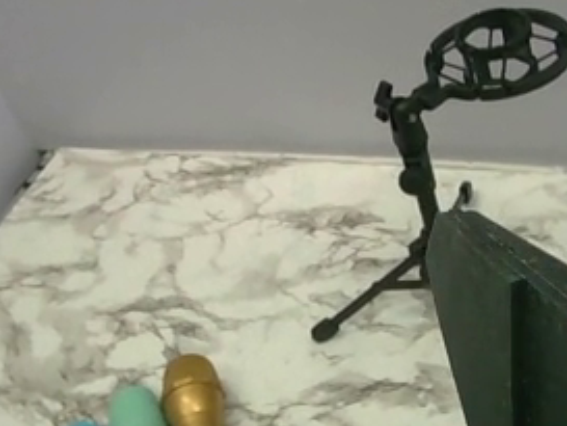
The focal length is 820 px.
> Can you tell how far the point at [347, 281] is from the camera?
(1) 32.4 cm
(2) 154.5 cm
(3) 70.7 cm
3
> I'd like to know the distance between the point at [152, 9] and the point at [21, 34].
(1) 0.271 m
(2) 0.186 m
2
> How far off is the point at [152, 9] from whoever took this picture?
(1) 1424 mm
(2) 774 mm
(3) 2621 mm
2
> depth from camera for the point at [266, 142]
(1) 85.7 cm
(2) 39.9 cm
1
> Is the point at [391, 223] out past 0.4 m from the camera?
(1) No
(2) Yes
2
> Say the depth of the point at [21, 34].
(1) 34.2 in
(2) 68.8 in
1
